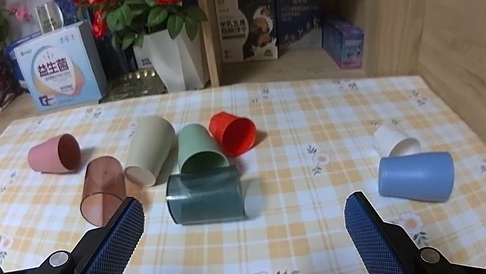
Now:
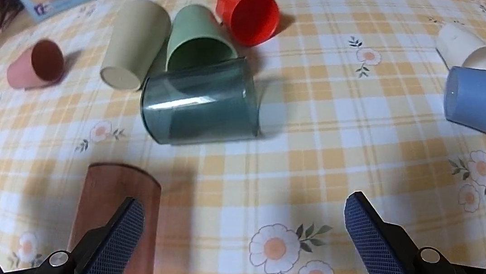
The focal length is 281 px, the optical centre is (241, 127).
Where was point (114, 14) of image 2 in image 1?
[121, 120]
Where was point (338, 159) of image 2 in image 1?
[300, 229]
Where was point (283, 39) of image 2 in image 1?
[259, 150]
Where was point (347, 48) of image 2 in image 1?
[305, 154]
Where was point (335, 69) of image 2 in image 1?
[297, 170]
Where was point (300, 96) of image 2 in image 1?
[272, 190]
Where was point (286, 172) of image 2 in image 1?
[265, 239]
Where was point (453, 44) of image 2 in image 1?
[383, 140]
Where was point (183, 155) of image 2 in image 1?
[192, 232]
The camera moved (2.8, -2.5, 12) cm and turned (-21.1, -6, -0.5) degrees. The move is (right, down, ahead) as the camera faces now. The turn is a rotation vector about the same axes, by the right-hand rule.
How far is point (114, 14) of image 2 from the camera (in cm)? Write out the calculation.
Same point in image 1: (121, 120)
Lens distortion: too large to triangulate
Estimated depth ~ 45.8 cm
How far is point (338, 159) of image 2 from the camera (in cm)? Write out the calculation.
Same point in image 1: (300, 229)
Lens distortion: too large to triangulate
Estimated depth ~ 23.2 cm
